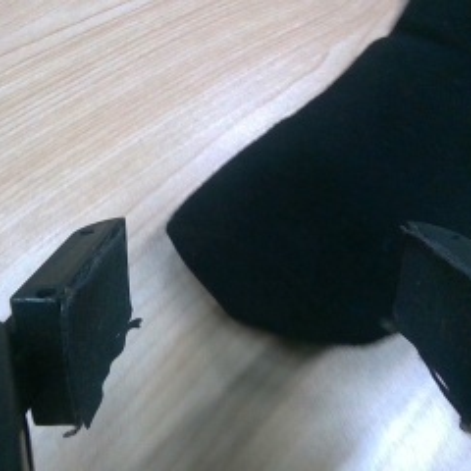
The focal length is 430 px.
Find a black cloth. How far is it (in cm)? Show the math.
Position in the image: (409, 146)
Endpoints: (333, 85), (463, 232)
Apparent span = √((463 - 333)² + (232 - 85)²) = 196 px
Real span ≈ 7.8 cm
Distance from the camera = focal length · real span / apparent span = 430 · 7.8 / 196 = 17.1 cm
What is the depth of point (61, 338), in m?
0.07
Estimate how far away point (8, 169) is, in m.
0.16
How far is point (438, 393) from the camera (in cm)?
12.9
